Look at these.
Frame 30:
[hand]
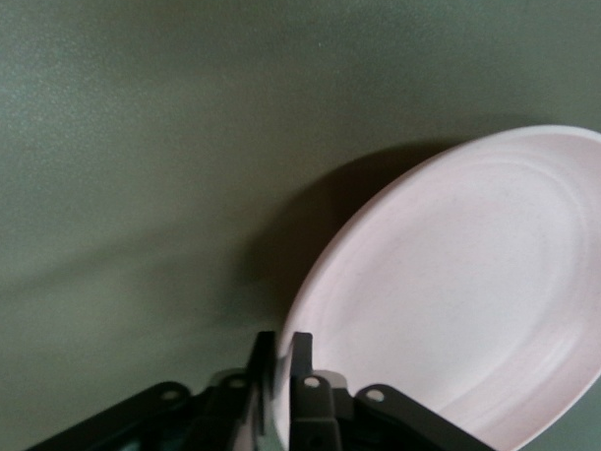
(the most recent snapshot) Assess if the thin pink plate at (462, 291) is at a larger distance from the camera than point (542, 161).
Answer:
Yes
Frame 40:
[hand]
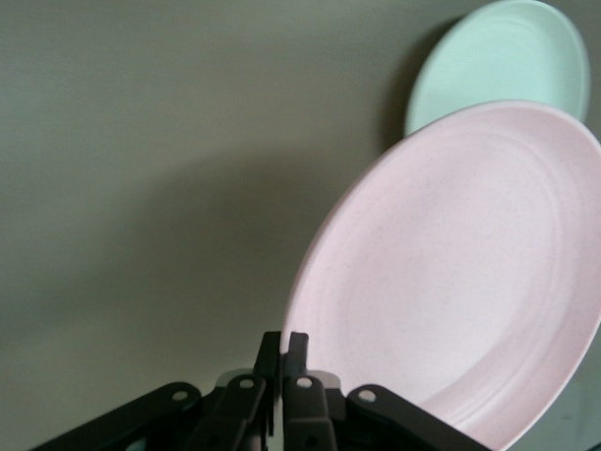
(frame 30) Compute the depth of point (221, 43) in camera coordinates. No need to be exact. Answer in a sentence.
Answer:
That's 12 centimeters.
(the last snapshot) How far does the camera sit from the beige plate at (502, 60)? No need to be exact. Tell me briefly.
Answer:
Estimated at 34 centimeters.
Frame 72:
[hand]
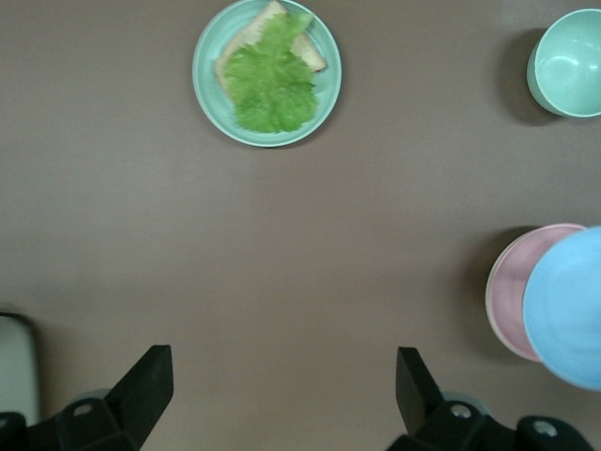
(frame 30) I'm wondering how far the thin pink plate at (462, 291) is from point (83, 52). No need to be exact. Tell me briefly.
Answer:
Around 19 centimeters, point to point.
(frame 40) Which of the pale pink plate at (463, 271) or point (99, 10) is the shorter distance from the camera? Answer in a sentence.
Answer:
The pale pink plate at (463, 271) is closer to the camera.
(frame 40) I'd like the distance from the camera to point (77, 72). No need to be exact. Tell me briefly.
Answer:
26 centimeters, roughly.
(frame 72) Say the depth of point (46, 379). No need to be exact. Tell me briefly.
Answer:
About 58 centimeters.
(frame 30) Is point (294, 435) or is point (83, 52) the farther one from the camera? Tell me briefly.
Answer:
Point (83, 52), I'd say.
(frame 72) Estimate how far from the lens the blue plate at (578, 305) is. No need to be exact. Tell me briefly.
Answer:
44 centimeters from the camera.
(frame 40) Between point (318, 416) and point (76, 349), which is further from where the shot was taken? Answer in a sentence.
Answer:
The more distant is point (76, 349).
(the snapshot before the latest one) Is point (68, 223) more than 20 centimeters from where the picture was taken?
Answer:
Yes
